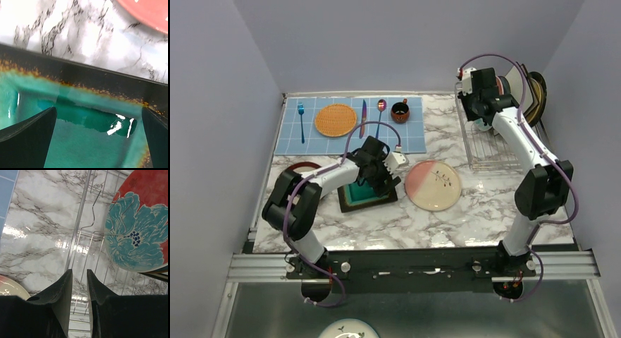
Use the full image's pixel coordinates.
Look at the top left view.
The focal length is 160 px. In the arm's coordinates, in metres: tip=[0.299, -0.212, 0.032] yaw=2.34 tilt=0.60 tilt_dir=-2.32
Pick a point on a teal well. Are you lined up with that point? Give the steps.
Teal well: at (76, 154)
Where the gripper would land, going straight down: (99, 108)
Offset right in the image ~ -0.027 m
Offset up in the image ~ -0.057 m
Image right, in the arm's axes = (cos(yaw), sin(yaw)) = (cos(2.34), sin(2.34)) = (-0.696, 0.718)
Image up, in the arm's axes = (-sin(yaw), cos(yaw)) = (-0.718, -0.696)
Move = offset right * image right + offset up * image up = -0.027 * (-0.696, 0.718) + (-0.057) * (-0.718, -0.696) = (0.060, 0.020) m
Target = tip + move = (0.299, -0.212) + (0.060, 0.020) = (0.359, -0.192) m
Distance to move = sqrt(0.060**2 + 0.020**2) = 0.063 m
Lined up (within 0.02 m)? 0.063 >= 0.02, so no
